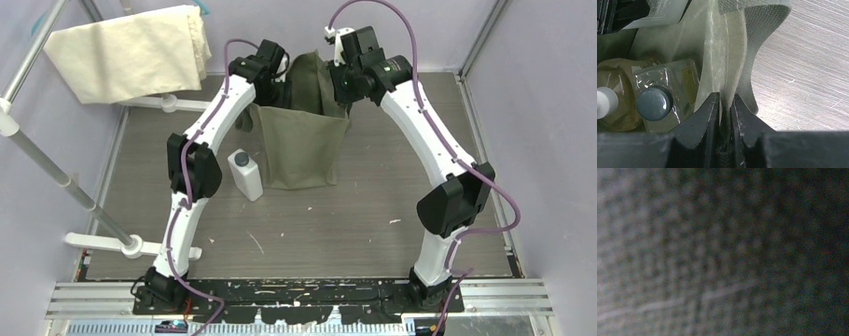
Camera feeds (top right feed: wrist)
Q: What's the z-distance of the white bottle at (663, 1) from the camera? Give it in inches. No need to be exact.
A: That's 12 inches.
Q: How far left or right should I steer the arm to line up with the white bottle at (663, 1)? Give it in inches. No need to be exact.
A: From here, 3 inches to the left.
